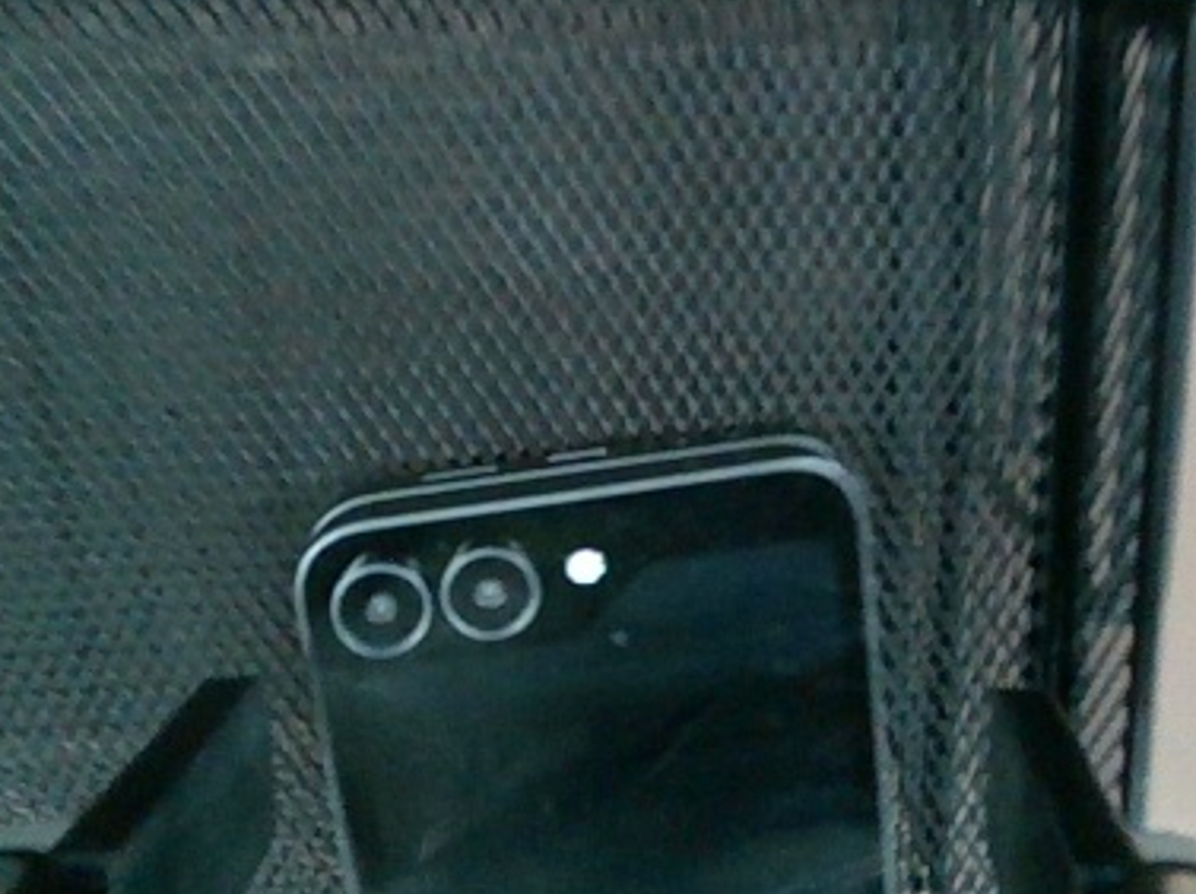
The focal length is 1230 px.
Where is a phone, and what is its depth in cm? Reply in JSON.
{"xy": [598, 686], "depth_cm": 16.4}
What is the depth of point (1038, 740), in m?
0.132
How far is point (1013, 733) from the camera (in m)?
0.135
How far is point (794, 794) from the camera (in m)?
0.169
